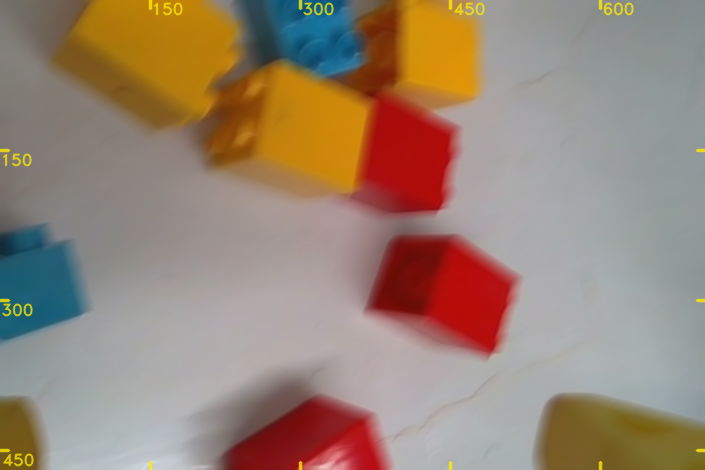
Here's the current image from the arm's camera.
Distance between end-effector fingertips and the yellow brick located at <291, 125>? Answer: 4.4 in.
